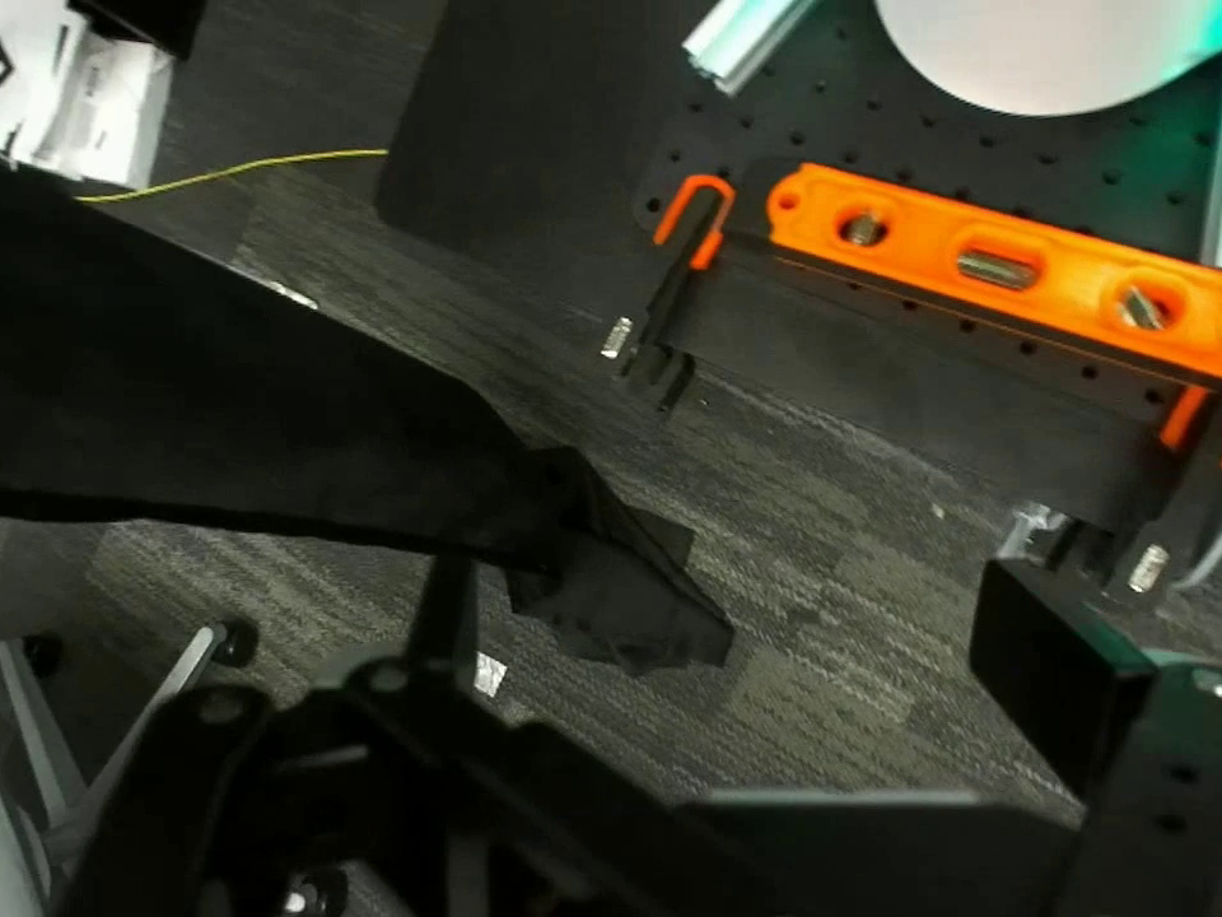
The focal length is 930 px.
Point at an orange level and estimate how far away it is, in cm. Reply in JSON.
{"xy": [1181, 313], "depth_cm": 35.6}
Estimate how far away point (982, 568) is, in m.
1.126
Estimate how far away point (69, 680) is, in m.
1.578
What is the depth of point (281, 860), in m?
0.110
